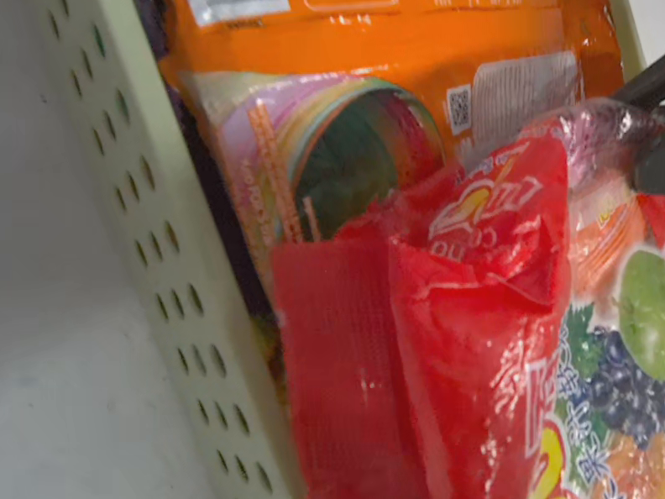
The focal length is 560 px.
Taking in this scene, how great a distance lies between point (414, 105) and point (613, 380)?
88 millimetres

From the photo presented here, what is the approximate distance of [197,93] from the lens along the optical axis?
136mm

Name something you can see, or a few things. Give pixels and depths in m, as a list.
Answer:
- pink packet [486,369]: 0.093 m

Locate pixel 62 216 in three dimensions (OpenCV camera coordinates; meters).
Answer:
(-0.074, -0.010, 0.197)

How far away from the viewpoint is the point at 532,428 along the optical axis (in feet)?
0.319

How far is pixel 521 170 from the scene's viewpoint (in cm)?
11.3

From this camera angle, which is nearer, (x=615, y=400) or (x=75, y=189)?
(x=615, y=400)

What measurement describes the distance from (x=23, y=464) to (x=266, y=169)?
10.7cm

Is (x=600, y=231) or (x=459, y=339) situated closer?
(x=459, y=339)

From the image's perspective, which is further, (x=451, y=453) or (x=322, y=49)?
(x=322, y=49)

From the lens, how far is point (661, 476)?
0.471 ft

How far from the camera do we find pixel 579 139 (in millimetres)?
135

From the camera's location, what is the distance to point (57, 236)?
196mm

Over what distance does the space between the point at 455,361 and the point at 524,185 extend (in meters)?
0.038

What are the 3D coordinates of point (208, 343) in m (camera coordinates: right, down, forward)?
(-0.027, 0.021, 0.153)

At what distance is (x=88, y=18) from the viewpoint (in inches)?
5.62

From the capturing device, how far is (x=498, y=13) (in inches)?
6.96

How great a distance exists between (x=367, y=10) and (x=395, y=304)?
8.7cm
